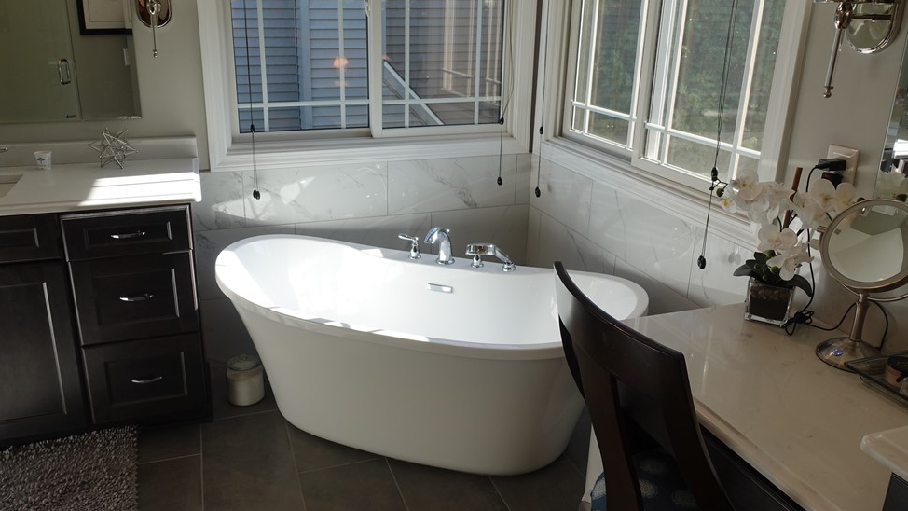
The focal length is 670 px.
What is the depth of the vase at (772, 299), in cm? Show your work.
Edges: (746, 297), (791, 306)
Physical span: about 11.3 cm
Span in the image = sqrt((791 - 746)^2 + (306 - 297)^2) = 46 px
Depth = focal length * physical span / span in the image = 670 * 11.3 / 46 = 164.6 cm
